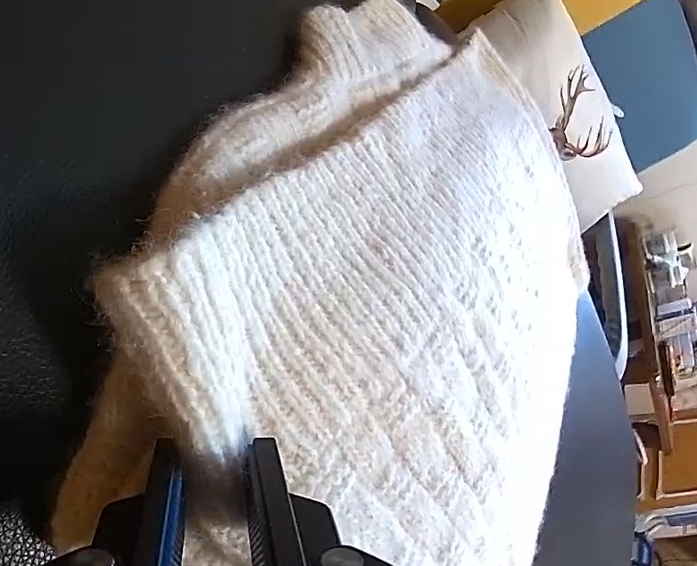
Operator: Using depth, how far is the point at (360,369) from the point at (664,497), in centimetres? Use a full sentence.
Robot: The point at (360,369) and the point at (664,497) are 248.5 centimetres apart.
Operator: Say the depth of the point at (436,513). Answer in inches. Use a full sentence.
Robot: The camera sees the point at (436,513) at a depth of 6.6 inches.
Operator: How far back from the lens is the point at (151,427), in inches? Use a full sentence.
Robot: The z-distance from the camera to the point at (151,427) is 4.5 inches.
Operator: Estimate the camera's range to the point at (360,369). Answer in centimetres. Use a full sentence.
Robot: The point at (360,369) appears at a camera distance of 16.2 centimetres.
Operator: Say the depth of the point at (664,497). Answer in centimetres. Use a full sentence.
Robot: The z-distance from the camera to the point at (664,497) is 199.1 centimetres.
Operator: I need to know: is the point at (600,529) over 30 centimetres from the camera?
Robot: yes
